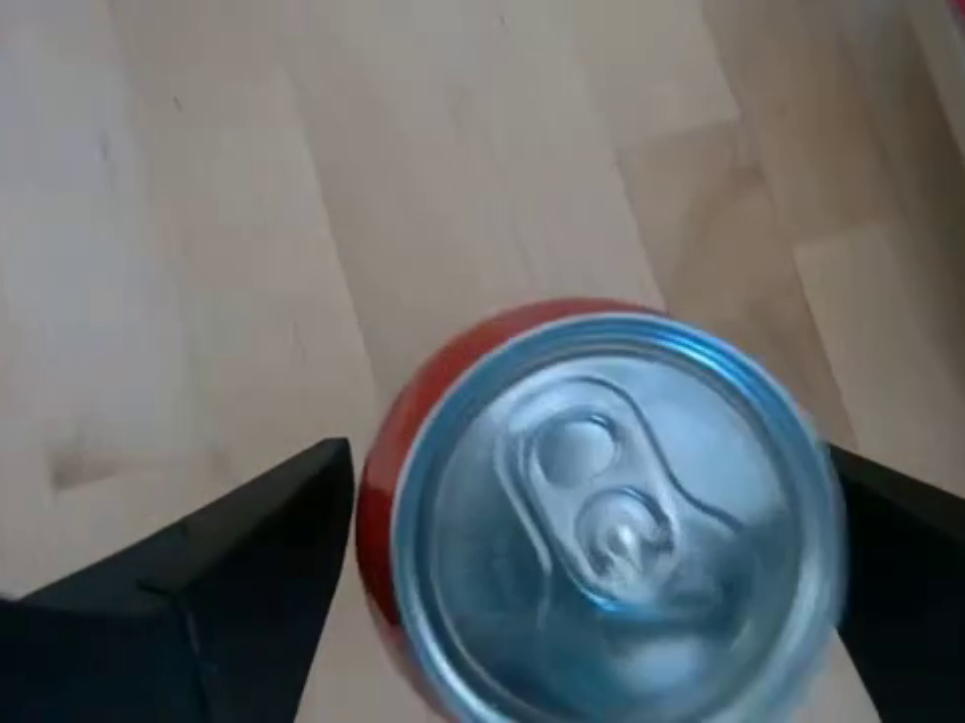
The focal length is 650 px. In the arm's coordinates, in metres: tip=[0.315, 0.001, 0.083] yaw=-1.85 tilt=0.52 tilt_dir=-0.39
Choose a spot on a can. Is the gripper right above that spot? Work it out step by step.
Can: pixel (600, 509)
Where the gripper would land: (566, 471)
Gap right in the picture ≈ 0.000 m
Gap up in the picture ≈ -0.004 m
Picture right, in the arm's axes = (cos(yaw), sin(yaw)) = (cos(-1.85), sin(-1.85)) = (-0.276, -0.961)
Picture up, in the arm's axes = (-sin(yaw), cos(yaw)) = (0.961, -0.276)
Move = gap right * picture right + gap up * picture up = 0.000 * (-0.276, -0.961) + (-0.004) * (0.961, -0.276) = (-0.004, 0.001) m
Target = tip + move = (0.315, 0.001) + (-0.004, 0.001) = (0.311, 0.002) m
Distance to move = sqrt((-0.004)^2 + 0.001^2) = 0.004 m
Lined up (within 0.02 m)? 0.004 < 0.02, so yes
